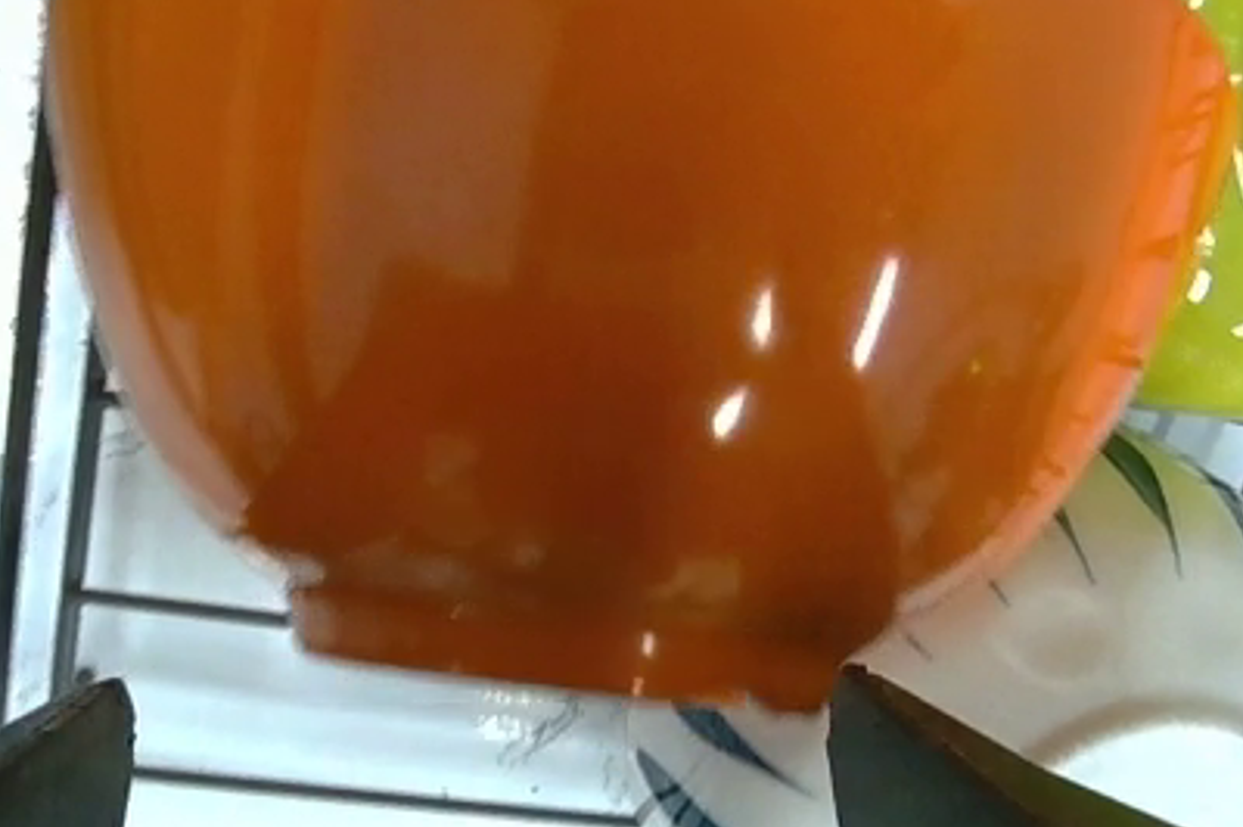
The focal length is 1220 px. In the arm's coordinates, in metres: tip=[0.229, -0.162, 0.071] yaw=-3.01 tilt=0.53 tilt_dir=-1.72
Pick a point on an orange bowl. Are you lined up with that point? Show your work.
Orange bowl: pixel (635, 228)
Going straight down, the gripper lands at: (418, 527)
Error right in the picture ≈ 0.006 m
Error up in the picture ≈ 0.061 m
Picture right, in the arm's axes = (cos(yaw), sin(yaw)) = (cos(-3.01), sin(-3.01)) = (-0.991, -0.131)
Picture up, in the arm's axes = (-sin(yaw), cos(yaw)) = (0.131, -0.991)
Move = error right · picture right + error up · picture up = 0.006 · (-0.991, -0.131) + 0.061 · (0.131, -0.991) = (0.002, -0.061) m
Target = tip + move = (0.229, -0.162) + (0.002, -0.061) = (0.231, -0.223) m
Distance to move = √(0.002² + (-0.061)²) = 0.061 m
Lined up (within 0.02 m)? 0.061 ≥ 0.02, so no
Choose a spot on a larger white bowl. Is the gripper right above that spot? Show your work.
Larger white bowl: pixel (1160, 654)
Going straight down, the gripper lands at: (418, 527)
Error right in the picture ≈ 0.084 m
Error up in the picture ≈ 0.005 m (measured parallel to the ground, though from here the point appears below the landing spot)
Picture right, in the arm's axes = (cos(yaw), sin(yaw)) = (cos(-3.01), sin(-3.01)) = (-0.991, -0.131)
Picture up, in the arm's axes = (-sin(yaw), cos(yaw)) = (0.131, -0.991)
Move = error right · picture right + error up · picture up = 0.084 · (-0.991, -0.131) + 0.005 · (0.131, -0.991) = (-0.083, -0.016) m
Target = tip + move = (0.229, -0.162) + (-0.083, -0.016) = (0.146, -0.178) m
Distance to move = √((-0.083)² + (-0.016)²) = 0.085 m
Lined up (within 0.02 m)? 0.085 ≥ 0.02, so no
